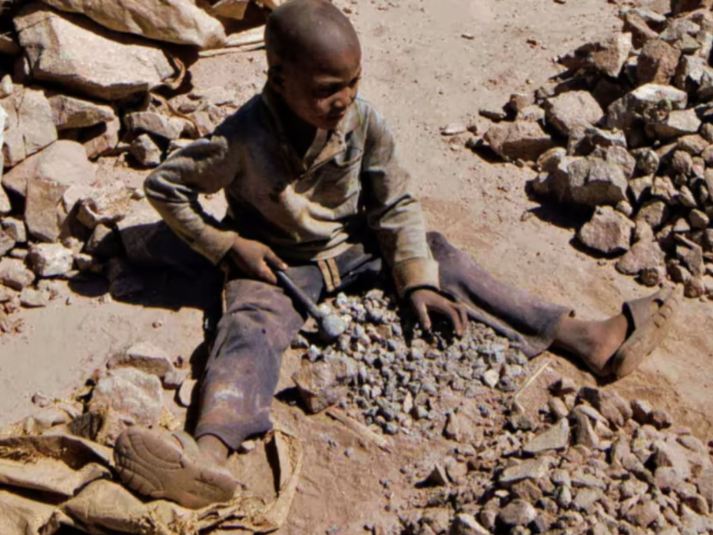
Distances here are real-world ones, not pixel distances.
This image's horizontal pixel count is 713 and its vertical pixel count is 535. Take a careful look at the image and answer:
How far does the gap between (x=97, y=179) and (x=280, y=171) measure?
51.7 inches

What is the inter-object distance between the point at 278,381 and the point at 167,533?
91cm

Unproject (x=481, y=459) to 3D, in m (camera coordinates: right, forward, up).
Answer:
(0.42, 3.71, -0.64)

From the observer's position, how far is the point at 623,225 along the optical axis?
15.6 feet

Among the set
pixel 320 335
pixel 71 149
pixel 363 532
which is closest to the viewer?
pixel 363 532

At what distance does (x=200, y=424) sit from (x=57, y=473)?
0.48 meters

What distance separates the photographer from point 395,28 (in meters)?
6.28

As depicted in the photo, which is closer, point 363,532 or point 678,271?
point 363,532

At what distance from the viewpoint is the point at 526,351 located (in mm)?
4139

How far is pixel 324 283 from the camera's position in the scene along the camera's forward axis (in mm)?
4274

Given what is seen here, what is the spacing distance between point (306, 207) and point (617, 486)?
151 centimetres

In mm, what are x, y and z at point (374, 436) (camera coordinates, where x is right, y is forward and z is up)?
(63, 3868, -587)

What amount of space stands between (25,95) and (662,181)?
9.32 feet

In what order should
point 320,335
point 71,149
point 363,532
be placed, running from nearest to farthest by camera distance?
point 363,532 → point 320,335 → point 71,149

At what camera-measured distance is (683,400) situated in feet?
13.3

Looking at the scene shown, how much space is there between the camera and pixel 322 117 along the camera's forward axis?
3.69 meters

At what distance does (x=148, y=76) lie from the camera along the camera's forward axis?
5.24m

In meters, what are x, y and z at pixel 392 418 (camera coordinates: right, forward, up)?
(0.13, 3.91, -0.53)

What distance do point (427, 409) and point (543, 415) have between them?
1.33 feet

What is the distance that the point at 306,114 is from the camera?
146 inches

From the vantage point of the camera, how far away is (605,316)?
4.46 meters

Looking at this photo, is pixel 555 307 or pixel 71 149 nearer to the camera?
pixel 555 307
